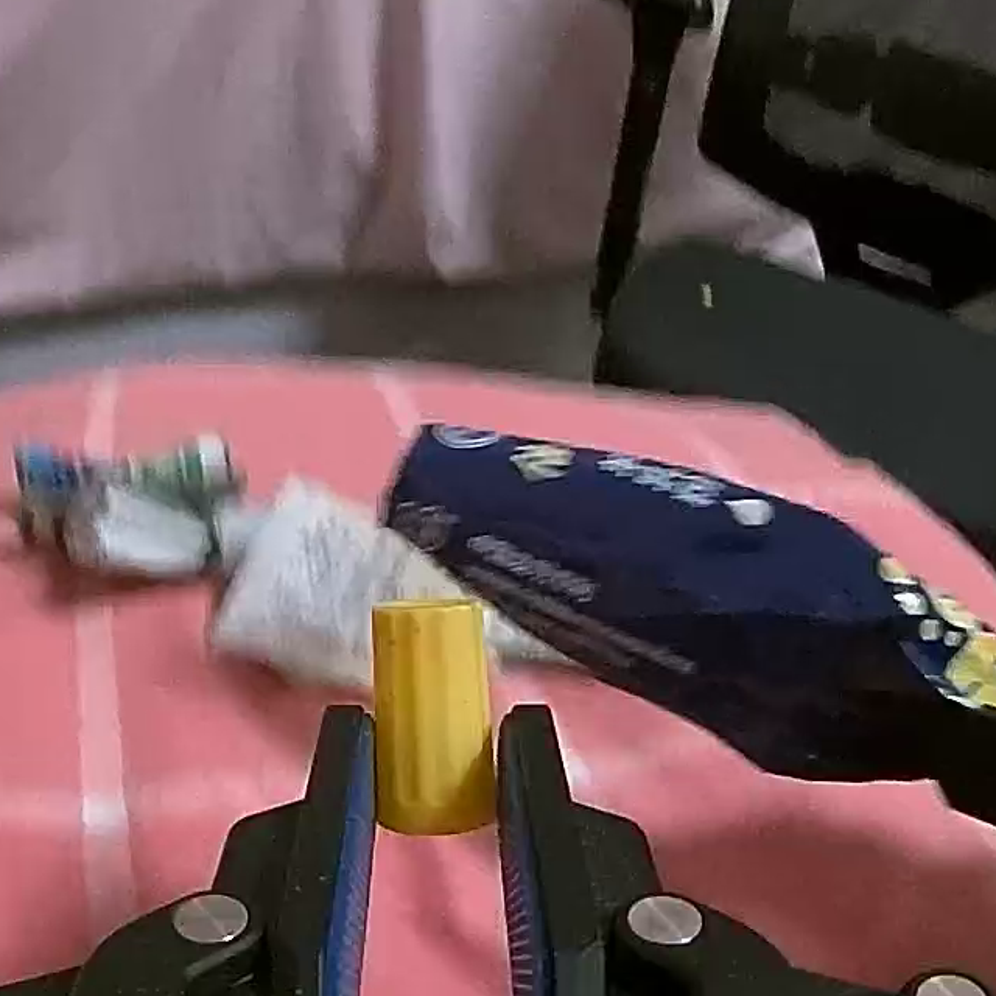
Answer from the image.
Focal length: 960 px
> Is it false that the yellow cap at <428, 716> is closer to the camera than the crumpled wrappers?
no
> If objects are stored in an array ordered by image column, with index 0 at the left, which gets the last index: the yellow cap at <428, 716> or the crumpled wrappers?
the yellow cap
> Splitting the image down the middle, would the right piece hold less or more of the crumpled wrappers than the left piece?
less
> If the photo were mistakenly rotated 180 degrees and then flipped left-to-right, which side of centre would the dark blue bag at <655, 603> be on, left or right?
right
> In top-left-origin pixel coordinates, is the y of the crumpled wrappers minus the y of the yellow cap at <428, 716> positive or negative?
negative
> If a ripple spread out evenly in all directions from the camera, which object would it pass second, the yellow cap at <428, 716> or the crumpled wrappers?
the crumpled wrappers
